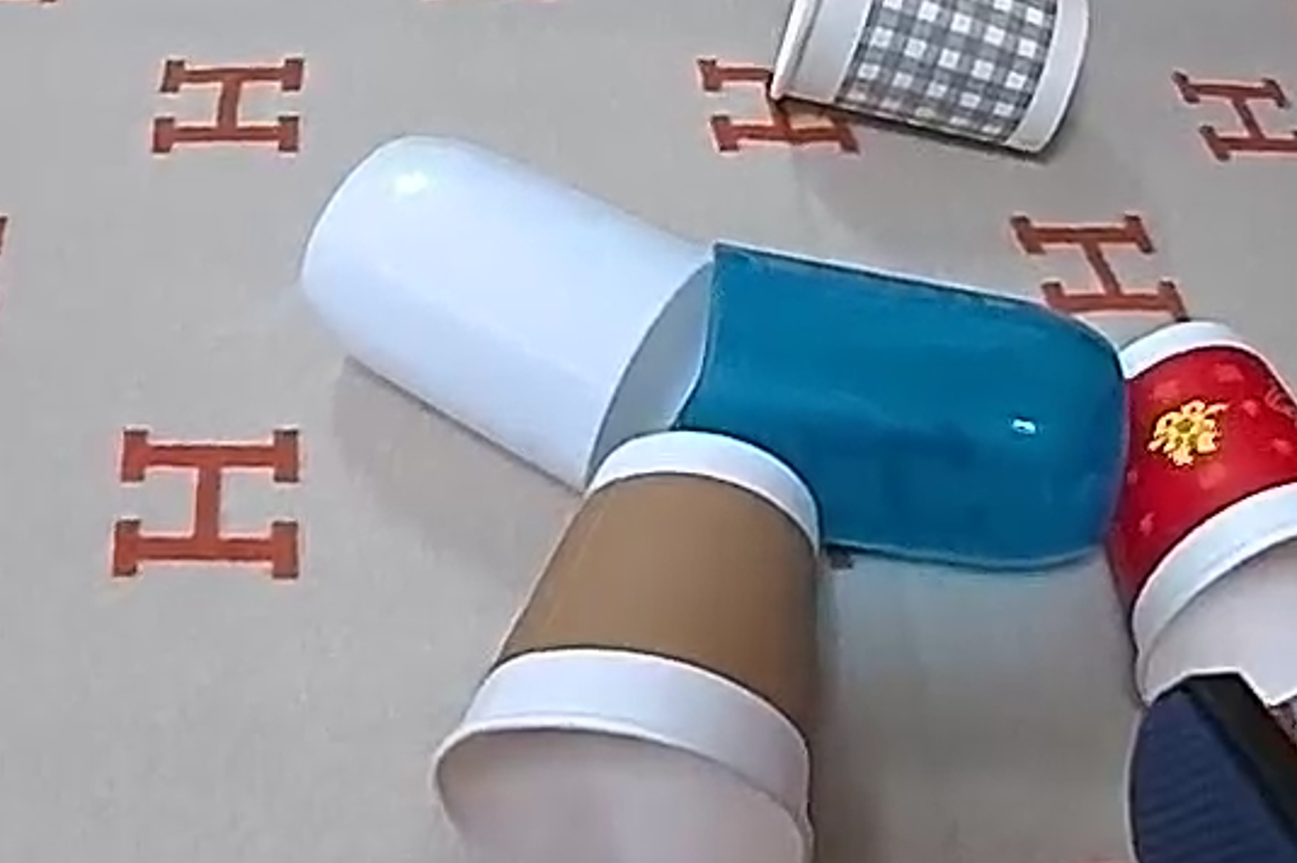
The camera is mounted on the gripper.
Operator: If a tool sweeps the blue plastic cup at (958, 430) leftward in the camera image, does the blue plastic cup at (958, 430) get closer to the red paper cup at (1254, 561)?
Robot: no
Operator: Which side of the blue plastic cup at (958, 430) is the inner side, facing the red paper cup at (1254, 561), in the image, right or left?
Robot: right
